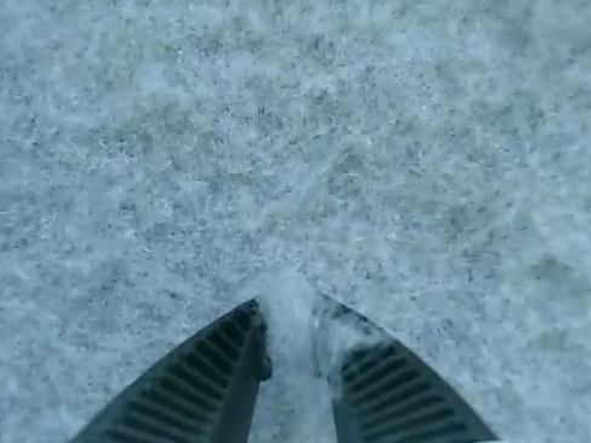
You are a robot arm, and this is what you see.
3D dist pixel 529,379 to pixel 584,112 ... 2.5 inches.
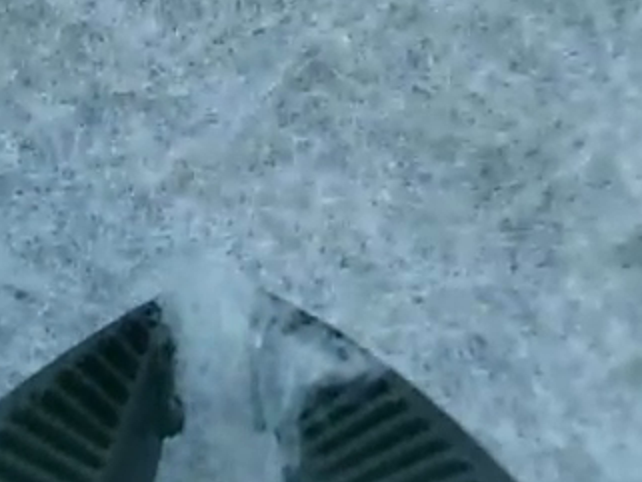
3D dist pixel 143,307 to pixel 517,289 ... 2.1 inches.
